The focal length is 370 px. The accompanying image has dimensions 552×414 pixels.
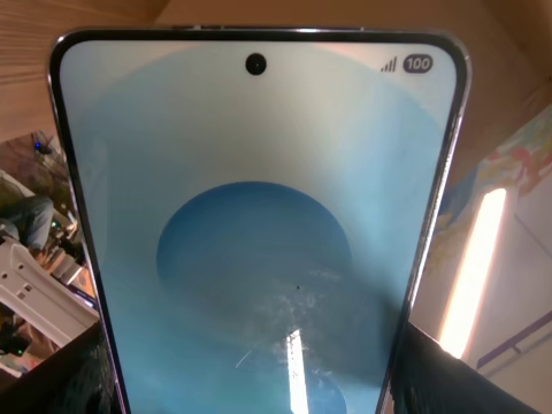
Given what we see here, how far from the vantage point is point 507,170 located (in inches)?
110.15

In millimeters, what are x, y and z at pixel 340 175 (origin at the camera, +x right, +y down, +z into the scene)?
(12, -6, 70)

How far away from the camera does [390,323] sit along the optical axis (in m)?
0.083

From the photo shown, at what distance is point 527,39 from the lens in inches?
32.25

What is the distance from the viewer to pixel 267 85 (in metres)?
0.064

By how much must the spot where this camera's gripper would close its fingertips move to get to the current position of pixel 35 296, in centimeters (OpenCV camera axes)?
(-27.3, 7.0, 32.0)

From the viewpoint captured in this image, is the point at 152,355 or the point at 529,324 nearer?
the point at 152,355

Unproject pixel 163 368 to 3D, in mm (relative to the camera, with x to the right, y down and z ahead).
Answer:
(-26, 38, 86)

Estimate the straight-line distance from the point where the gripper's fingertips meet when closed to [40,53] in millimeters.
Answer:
596

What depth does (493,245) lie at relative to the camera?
7.698 feet

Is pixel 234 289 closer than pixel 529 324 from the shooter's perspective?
Yes

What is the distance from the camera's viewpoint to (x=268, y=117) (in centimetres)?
6.6

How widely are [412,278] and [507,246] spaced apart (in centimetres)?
293.3

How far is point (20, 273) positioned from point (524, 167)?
309.4cm

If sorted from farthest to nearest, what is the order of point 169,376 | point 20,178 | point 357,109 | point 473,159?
point 20,178
point 473,159
point 169,376
point 357,109

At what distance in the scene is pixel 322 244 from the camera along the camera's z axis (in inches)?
2.99

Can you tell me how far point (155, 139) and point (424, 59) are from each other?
4.9 cm

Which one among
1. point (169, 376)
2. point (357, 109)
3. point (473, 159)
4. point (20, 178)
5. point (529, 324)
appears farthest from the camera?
point (529, 324)

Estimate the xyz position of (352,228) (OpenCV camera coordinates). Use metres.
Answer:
(0.015, 0.004, 0.075)

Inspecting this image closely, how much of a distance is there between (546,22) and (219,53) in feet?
2.995

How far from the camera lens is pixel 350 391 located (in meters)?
0.091

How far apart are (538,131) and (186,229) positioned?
331.1cm

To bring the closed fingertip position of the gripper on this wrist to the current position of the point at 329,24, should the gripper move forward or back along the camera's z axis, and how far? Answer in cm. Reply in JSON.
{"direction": "forward", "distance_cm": 71.5}

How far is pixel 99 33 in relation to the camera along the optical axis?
0.060 meters

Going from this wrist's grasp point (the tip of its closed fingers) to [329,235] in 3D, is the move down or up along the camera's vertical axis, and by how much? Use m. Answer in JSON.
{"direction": "up", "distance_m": 0.028}

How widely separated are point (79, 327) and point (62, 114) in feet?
1.399

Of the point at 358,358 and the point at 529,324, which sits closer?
the point at 358,358
